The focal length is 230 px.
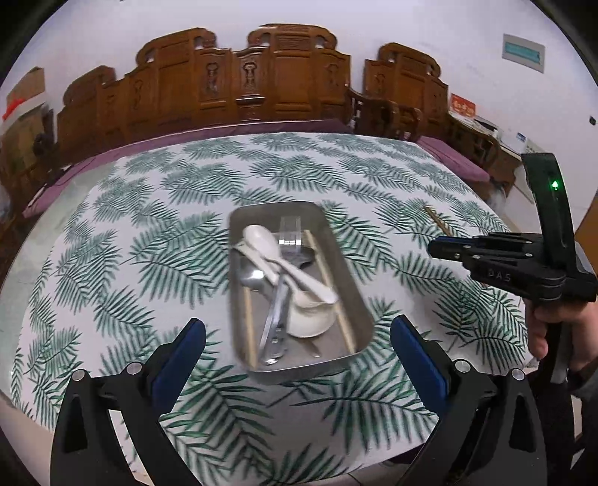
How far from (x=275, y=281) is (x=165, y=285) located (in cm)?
14.9

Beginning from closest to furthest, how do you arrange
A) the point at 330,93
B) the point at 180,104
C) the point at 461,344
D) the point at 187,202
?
the point at 461,344 → the point at 187,202 → the point at 180,104 → the point at 330,93

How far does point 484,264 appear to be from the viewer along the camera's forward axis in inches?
5.29

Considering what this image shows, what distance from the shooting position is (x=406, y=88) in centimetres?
111.9

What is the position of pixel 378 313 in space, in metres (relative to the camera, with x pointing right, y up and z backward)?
(0.094, -0.070, -0.254)

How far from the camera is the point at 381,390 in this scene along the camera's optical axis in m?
0.192

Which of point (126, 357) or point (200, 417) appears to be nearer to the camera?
point (200, 417)

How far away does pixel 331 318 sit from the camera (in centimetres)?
21.6

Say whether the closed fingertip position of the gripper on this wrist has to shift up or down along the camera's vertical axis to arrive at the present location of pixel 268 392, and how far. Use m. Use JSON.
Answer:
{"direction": "down", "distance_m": 0.097}

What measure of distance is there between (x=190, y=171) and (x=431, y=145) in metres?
1.264

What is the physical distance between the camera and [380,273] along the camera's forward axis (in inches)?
11.72

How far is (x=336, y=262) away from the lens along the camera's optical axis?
0.871ft

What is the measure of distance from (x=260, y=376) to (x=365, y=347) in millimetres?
94

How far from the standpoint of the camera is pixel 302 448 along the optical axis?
0.152 meters

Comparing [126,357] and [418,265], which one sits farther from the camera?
[418,265]

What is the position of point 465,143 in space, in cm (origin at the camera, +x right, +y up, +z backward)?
(113.6, 75.4, -112.7)

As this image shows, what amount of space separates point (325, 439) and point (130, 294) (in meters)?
0.290

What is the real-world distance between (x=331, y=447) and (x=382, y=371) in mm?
95

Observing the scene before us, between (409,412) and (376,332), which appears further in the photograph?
(376,332)

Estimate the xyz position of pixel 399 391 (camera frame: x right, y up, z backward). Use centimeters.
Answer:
(10.4, -14.2, -18.9)

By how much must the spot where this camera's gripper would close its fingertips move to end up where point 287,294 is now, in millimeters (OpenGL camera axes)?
(-12, -9, -118)

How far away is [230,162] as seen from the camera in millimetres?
505

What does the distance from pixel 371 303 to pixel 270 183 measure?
11.85 inches

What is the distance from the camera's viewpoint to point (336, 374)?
205 millimetres

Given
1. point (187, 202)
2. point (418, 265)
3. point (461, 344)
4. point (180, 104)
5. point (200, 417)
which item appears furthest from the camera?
point (180, 104)

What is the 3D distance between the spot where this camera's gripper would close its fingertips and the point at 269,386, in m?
0.115

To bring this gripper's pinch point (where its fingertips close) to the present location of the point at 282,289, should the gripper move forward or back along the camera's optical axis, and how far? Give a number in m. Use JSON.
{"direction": "forward", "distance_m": 0.120}
